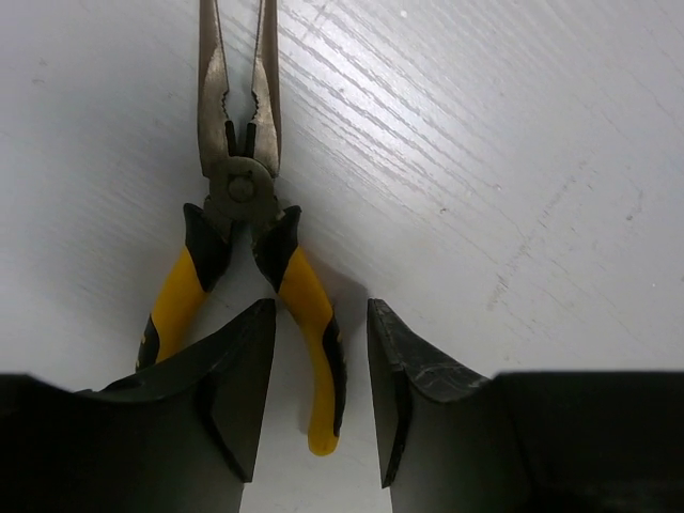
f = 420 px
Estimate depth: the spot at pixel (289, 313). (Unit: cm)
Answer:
15.3 centimetres
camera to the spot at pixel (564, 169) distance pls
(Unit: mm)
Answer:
149 millimetres
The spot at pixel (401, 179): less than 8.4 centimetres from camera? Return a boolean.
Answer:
False
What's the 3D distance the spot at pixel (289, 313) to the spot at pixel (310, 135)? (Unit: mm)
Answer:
63 millimetres
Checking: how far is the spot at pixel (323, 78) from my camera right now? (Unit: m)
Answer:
0.128 metres
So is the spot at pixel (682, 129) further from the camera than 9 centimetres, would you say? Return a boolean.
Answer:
True
